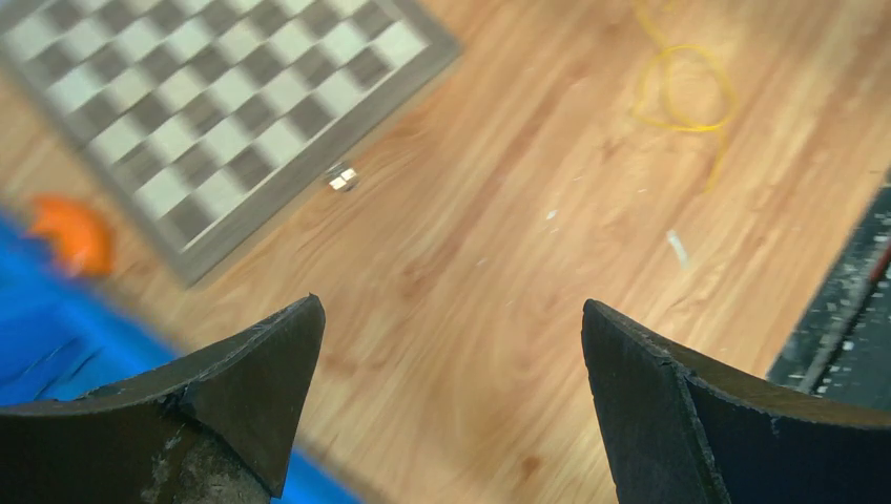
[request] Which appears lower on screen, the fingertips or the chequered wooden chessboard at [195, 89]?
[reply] In the photo, the fingertips appear lower than the chequered wooden chessboard at [195, 89].
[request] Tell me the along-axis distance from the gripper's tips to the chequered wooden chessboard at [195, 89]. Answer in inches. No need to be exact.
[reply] About 10in along the axis.
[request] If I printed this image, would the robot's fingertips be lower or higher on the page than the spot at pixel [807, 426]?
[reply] In the image, the robot's fingertips appear higher than the spot at pixel [807, 426].
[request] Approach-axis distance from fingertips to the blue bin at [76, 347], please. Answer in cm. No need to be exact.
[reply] Around 8cm forward.
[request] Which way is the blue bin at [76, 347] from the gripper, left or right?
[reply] Left, I think.
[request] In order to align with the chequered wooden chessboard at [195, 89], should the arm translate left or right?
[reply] I'm going with left.
